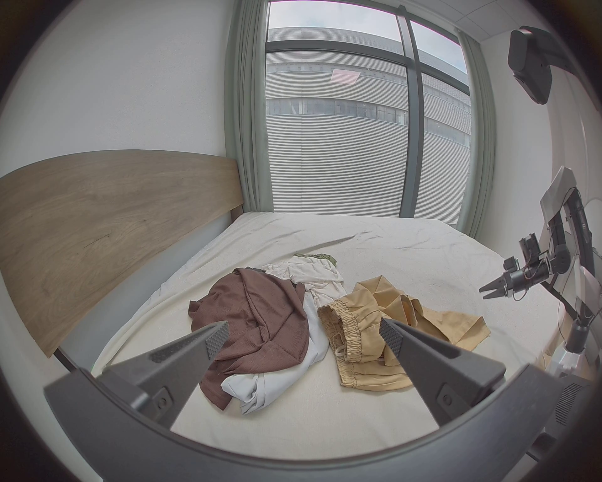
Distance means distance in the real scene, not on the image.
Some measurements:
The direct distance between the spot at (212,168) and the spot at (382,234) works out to forty-five inches.
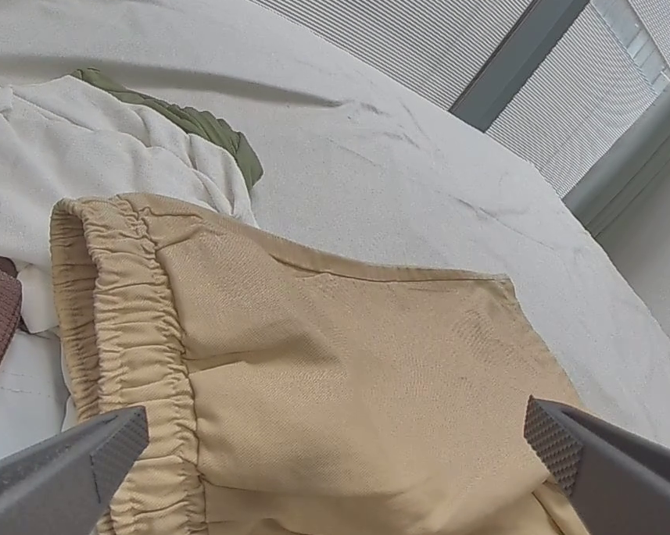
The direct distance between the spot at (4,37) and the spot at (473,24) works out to fifty-five inches.
